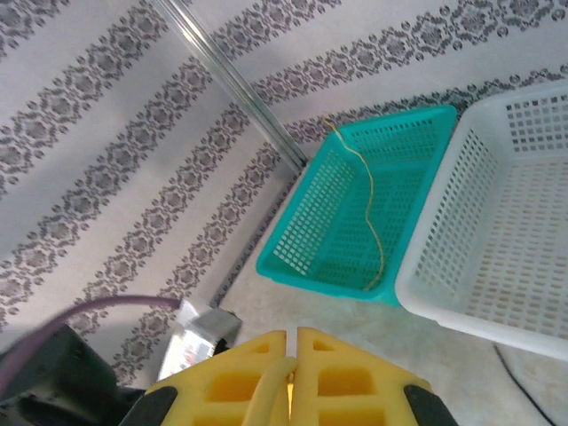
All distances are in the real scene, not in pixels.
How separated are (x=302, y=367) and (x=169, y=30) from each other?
2.691ft

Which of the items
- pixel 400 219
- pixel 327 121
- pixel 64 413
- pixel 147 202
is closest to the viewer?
pixel 64 413

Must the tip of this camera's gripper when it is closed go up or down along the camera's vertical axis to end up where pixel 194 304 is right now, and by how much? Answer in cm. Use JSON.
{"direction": "down", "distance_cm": 2.6}

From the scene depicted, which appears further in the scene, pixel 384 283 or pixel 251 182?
pixel 251 182

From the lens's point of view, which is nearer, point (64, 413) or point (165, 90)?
point (64, 413)

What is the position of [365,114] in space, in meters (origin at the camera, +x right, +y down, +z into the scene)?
(0.168, -0.211, 0.723)

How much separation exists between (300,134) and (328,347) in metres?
0.85

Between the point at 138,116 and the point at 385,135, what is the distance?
0.49 metres

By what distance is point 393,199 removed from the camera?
0.64m

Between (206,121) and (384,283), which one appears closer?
(384,283)

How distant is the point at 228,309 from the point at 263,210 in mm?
287

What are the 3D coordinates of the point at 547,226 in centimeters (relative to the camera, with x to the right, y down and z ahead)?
(33.6, 1.3, 44.1)

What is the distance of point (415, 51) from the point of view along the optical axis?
1.809 ft

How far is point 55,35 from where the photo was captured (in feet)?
1.98

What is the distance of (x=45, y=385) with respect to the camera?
0.680 feet

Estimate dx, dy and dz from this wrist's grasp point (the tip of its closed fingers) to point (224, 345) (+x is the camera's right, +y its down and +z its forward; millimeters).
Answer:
(-40, 51, 140)

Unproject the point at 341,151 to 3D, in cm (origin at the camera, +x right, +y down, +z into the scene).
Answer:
(11.7, -13.4, 71.7)

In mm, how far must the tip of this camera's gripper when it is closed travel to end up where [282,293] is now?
593

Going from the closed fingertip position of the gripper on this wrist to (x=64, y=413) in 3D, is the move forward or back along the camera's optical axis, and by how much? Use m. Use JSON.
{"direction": "forward", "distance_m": 0.127}

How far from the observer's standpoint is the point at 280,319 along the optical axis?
2.092 feet

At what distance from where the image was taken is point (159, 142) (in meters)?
0.74

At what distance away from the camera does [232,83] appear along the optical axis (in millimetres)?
814

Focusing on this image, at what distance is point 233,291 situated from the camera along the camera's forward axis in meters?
0.78

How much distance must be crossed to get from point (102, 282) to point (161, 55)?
18.85 inches

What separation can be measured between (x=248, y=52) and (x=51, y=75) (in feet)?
1.22

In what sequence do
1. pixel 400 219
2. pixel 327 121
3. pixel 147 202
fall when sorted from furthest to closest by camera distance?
pixel 327 121
pixel 147 202
pixel 400 219

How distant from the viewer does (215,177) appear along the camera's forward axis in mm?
828
